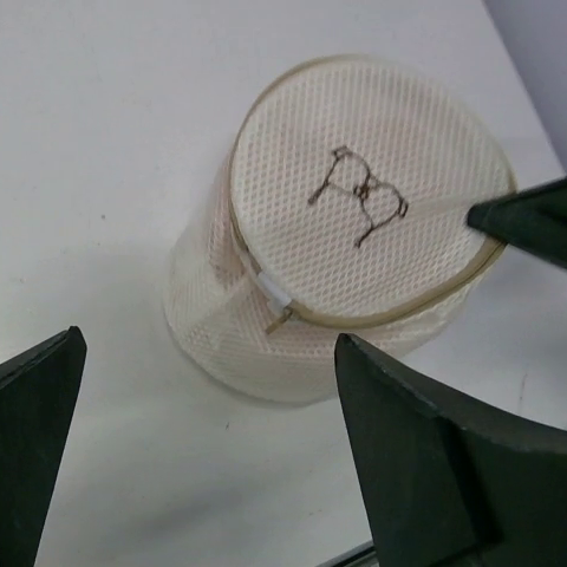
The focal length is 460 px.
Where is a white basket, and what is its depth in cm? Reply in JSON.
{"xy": [353, 144], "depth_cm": 27.1}
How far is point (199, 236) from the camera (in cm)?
32.7
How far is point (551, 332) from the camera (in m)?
0.49
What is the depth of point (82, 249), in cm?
33.4
